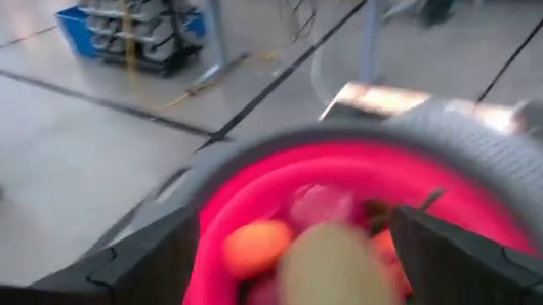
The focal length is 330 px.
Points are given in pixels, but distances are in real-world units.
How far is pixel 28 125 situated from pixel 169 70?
3.707 feet

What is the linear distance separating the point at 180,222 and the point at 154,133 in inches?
88.52

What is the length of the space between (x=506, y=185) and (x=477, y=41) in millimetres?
3239

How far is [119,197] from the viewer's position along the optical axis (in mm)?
1774

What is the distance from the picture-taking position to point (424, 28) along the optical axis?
3130 mm

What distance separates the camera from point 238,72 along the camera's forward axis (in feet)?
9.127

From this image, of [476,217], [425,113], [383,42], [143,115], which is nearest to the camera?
[476,217]

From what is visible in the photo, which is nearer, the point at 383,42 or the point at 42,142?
the point at 42,142

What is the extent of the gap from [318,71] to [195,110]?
1.027 meters

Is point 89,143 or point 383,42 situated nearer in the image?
point 89,143

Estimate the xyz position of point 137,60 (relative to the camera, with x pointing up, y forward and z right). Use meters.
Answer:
(0.786, 2.855, -1.148)

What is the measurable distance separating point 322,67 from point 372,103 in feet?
7.028

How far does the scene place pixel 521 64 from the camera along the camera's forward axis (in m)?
2.474

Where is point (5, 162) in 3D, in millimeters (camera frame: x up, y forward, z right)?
(-62, 2076, -1697)

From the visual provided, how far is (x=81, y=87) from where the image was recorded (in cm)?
278.7

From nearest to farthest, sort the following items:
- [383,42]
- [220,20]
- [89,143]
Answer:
[89,143]
[220,20]
[383,42]

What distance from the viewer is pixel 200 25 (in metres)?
3.125

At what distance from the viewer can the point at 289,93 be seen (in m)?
2.450

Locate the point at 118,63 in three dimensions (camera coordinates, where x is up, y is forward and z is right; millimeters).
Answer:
(822, 3086, -1425)

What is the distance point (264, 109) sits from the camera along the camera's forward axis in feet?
7.646

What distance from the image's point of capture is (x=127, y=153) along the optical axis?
2.065 meters

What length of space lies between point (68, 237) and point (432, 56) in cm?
278.9

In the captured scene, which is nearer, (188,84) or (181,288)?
(181,288)
